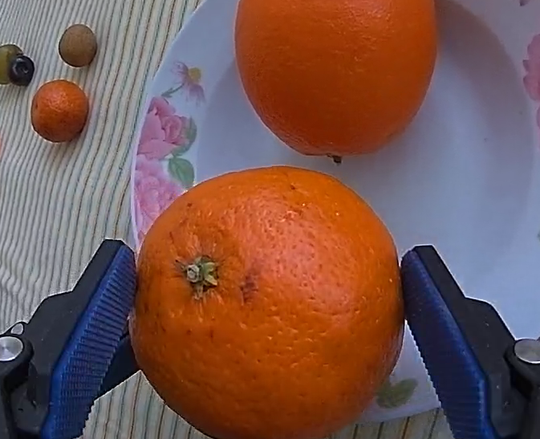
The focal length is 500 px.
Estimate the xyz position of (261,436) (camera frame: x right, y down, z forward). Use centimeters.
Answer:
(-0.2, 4.8, 10.2)

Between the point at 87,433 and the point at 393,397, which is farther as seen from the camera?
the point at 87,433

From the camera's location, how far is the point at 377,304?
10.3cm

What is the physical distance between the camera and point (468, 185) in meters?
0.16

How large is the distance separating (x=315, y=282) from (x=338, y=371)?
0.064 ft

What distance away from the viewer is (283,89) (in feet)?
0.46

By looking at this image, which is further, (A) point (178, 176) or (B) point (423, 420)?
(A) point (178, 176)

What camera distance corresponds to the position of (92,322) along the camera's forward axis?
0.296ft

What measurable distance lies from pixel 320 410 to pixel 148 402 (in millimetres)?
162

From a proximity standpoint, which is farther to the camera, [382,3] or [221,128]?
[221,128]

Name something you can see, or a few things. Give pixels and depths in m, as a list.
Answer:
- green grape [3, 63]: 0.342 m
- mandarin [59, 108]: 0.272 m
- brown kiwi-like fruit [78, 45]: 0.284 m
- large orange [266, 307]: 0.096 m

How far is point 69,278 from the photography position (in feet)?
0.92

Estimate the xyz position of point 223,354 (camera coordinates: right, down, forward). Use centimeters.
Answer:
(-0.9, 2.7, 9.6)

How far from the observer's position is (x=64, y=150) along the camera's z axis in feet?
0.99

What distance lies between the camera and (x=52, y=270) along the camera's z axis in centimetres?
29.2

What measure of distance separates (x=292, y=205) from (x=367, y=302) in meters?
0.03

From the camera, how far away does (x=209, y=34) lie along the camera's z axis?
200mm

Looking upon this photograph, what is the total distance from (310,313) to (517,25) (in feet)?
0.36
